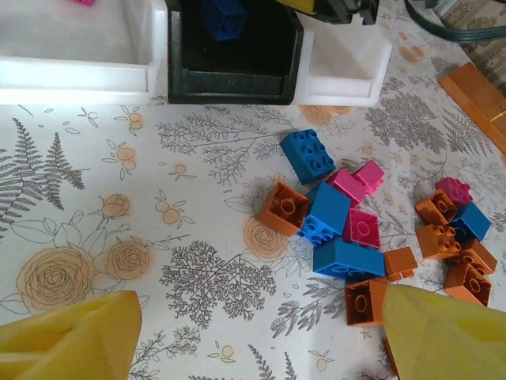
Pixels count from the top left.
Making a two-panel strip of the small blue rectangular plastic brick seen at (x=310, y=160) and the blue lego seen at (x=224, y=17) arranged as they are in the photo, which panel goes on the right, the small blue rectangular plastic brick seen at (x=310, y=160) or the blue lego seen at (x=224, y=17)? The small blue rectangular plastic brick
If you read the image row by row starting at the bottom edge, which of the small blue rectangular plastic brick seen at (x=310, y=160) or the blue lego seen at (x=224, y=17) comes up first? The small blue rectangular plastic brick
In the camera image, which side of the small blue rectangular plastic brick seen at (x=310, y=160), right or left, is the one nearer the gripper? Left
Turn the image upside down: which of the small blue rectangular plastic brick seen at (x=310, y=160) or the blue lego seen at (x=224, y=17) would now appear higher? The small blue rectangular plastic brick
